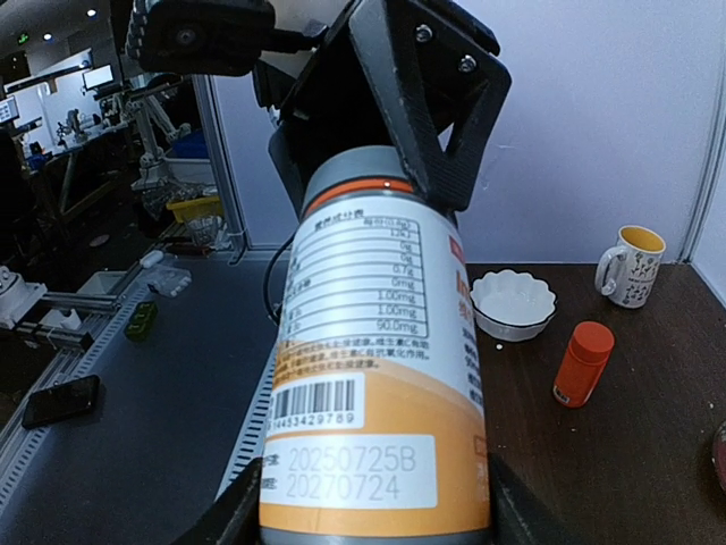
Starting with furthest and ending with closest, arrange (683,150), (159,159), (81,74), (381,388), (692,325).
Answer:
(81,74) > (159,159) > (683,150) > (692,325) > (381,388)

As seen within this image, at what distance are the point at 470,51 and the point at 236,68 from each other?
91mm

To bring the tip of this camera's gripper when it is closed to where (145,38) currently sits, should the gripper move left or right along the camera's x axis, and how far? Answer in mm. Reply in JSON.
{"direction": "left", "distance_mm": 81}

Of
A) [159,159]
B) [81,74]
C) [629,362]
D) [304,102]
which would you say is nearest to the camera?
[304,102]

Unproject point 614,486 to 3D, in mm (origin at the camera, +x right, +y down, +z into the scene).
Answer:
(279, 246, 327)

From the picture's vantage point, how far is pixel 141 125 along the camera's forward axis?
3.566ft

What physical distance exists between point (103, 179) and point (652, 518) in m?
4.68

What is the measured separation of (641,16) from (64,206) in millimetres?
4037

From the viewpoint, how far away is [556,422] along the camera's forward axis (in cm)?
41.3

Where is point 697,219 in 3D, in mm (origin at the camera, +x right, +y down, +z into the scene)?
(724, -110, 627)

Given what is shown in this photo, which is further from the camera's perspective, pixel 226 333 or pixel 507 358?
pixel 226 333

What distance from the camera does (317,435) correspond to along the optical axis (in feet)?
0.21

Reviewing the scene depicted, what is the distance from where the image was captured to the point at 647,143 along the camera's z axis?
584 millimetres

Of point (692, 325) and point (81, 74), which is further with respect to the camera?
point (81, 74)

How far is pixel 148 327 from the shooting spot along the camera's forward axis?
23.90 inches

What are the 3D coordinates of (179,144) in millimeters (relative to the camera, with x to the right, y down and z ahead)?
(-491, -325, 885)

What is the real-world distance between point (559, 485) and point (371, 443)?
1.348 feet

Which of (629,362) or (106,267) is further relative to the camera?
(106,267)

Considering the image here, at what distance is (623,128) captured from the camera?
580 mm

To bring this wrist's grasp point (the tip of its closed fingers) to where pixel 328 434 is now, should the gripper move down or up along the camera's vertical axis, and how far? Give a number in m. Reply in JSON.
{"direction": "up", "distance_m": 0.025}

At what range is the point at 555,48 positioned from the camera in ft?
1.72

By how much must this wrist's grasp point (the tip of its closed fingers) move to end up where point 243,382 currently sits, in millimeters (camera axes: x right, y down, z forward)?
(-179, 105, 419)

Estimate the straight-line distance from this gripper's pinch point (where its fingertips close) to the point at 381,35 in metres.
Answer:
0.13

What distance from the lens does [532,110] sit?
59.4cm

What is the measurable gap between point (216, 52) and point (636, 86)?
729 mm

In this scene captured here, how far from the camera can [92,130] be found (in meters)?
3.14

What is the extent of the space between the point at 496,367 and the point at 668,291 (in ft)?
1.38
